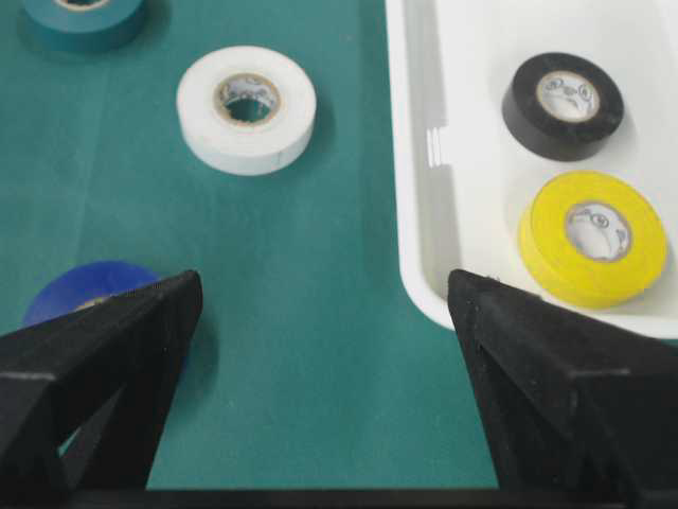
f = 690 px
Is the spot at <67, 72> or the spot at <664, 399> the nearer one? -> spot at <664, 399>
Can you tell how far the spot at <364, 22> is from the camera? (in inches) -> 17.0
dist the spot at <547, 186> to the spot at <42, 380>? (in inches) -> 12.7
